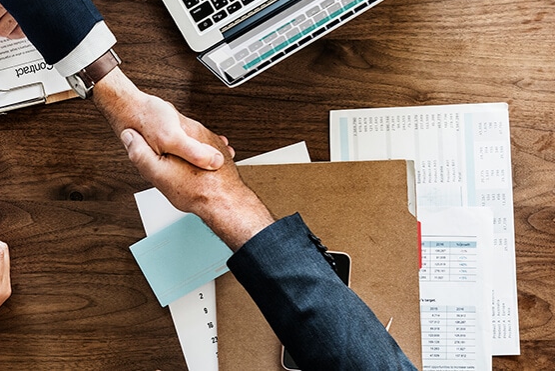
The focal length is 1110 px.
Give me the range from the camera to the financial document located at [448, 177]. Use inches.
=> 52.0 inches
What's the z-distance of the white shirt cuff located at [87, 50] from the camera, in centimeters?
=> 116.1 centimeters
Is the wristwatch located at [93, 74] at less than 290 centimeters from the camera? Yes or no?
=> yes
